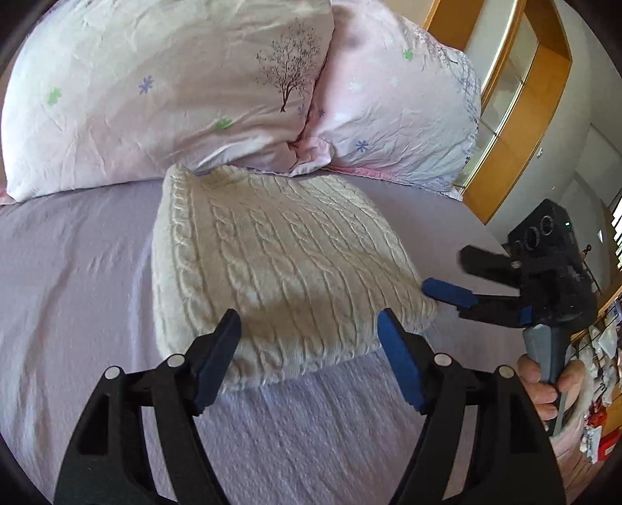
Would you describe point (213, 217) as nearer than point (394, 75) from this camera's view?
Yes

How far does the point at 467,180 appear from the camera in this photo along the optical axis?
1.51 metres

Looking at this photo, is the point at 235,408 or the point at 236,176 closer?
the point at 235,408

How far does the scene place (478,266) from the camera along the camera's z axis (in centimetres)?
14.9

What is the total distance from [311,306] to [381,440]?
129mm

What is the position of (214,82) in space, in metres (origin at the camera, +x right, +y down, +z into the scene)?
(-0.114, -0.205, 0.214)

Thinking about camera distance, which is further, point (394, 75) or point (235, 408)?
point (394, 75)

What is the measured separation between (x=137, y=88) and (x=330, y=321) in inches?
11.99

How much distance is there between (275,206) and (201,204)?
0.07 meters

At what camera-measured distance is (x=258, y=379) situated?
124 millimetres

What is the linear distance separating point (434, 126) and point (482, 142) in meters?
1.45

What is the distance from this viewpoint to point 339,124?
0.35 m

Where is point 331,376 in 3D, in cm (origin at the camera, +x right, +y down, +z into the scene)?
(1.7, 9.8, 17.4)

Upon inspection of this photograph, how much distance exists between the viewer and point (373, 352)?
7.85 inches

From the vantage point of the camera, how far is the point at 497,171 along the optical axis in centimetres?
127.0

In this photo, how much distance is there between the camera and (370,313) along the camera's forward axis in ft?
0.53

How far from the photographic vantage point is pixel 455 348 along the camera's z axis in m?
0.22

